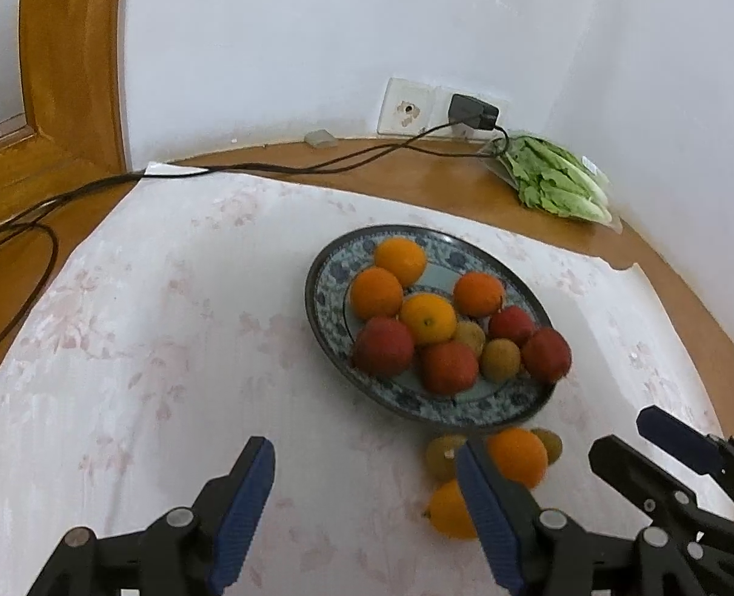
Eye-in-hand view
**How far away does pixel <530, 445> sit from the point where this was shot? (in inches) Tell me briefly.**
The z-distance from the camera to pixel <530, 445> is 6.3 inches.

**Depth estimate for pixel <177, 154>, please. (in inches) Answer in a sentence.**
From where the picture was taken, pixel <177, 154> is about 14.1 inches away.

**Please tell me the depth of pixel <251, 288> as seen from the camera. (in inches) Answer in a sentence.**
From where the picture was taken, pixel <251, 288> is about 9.3 inches away.

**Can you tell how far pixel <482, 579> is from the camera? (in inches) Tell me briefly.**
By my estimate, pixel <482, 579> is 5.3 inches from the camera.

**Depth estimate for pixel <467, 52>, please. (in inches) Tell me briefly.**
Pixel <467, 52> has a depth from the camera of 18.3 inches.

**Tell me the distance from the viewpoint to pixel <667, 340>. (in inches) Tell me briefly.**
From the lens, pixel <667, 340> is about 12.3 inches away.

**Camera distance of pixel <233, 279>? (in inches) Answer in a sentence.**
In this image, the depth of pixel <233, 279> is roughly 9.3 inches.

